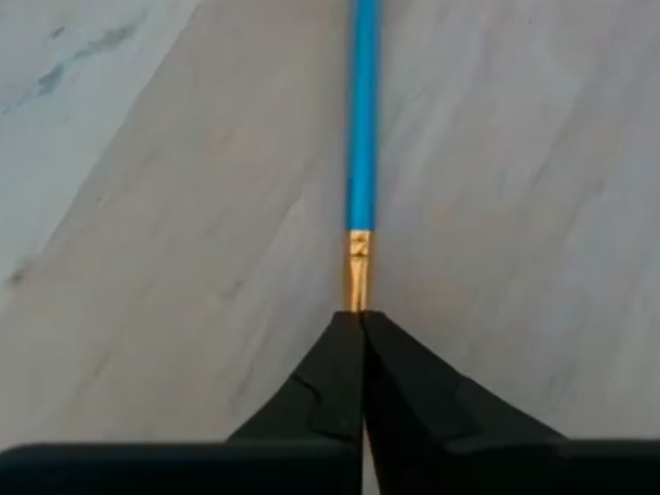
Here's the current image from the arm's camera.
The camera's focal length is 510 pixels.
**Question:** Estimate the true distance between the gold ferrule at [356, 267] and the thin blue brush at [363, 93].
**Answer:** Approx. 35 millimeters.

**Question:** Estimate the true distance between point [637, 404] and point [29, 271].
**Answer:** Approx. 126 millimeters.

**Question:** Estimate the true distance between point [120, 7] and point [224, 85].
**Answer:** Approx. 30 millimeters.

**Question:** Estimate the true distance between point [142, 66] and point [588, 317].
**Answer:** Approx. 105 millimeters.

